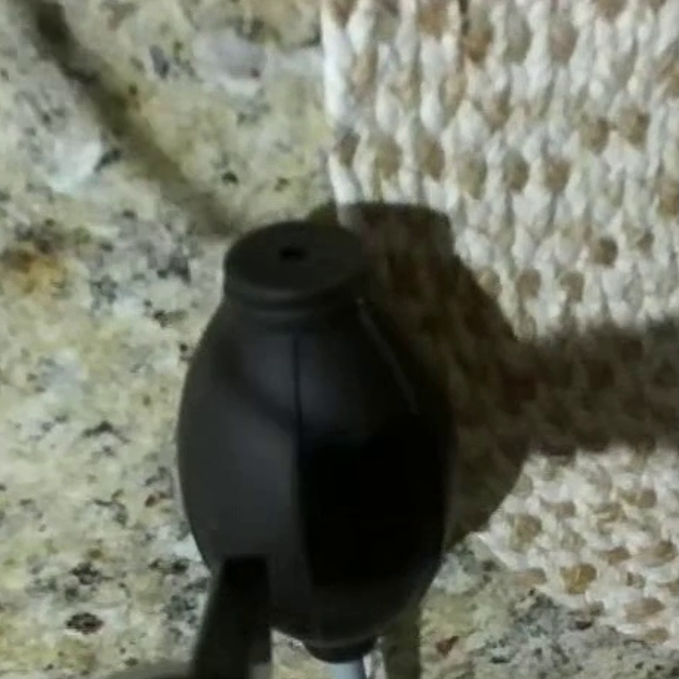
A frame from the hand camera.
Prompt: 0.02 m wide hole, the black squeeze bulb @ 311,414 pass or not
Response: no

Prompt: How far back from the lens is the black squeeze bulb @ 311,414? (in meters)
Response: approx. 0.179 m

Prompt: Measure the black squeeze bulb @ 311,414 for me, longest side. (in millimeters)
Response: approx. 77 mm

